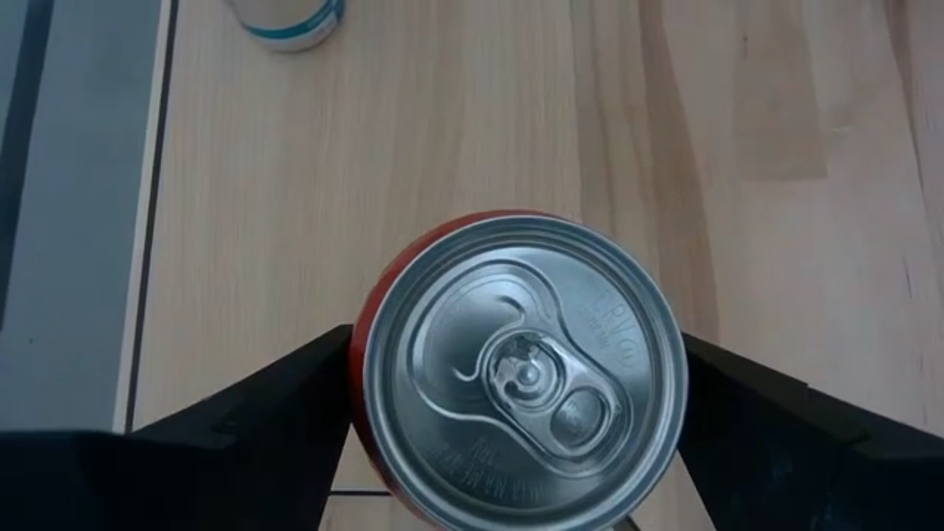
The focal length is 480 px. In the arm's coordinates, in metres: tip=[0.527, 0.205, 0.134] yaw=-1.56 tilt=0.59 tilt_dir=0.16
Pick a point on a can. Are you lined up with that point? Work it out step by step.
Can: at (289, 24)
Where the gripper would land: (519, 353)
Offset right in the image ≈ -0.099 m
Offset up in the image ≈ 0.150 m
Image right, in the arm's axes = (cos(yaw), sin(yaw)) = (cos(-1.56), sin(-1.56)) = (0.011, -1.000)
Image up, in the arm's axes = (-sin(yaw), cos(yaw)) = (1.000, 0.011)
Move = offset right × image right + offset up × image up = -0.099 × (0.011, -1.000) + 0.150 × (1.000, 0.011) = (0.149, 0.101) m
New position = tip + move = (0.527, 0.205) + (0.149, 0.101) = (0.676, 0.306) m
Distance to move = √(0.149² + 0.101²) = 0.180 m
Lined up (within 0.02 m)? 0.180 ≥ 0.02, so no
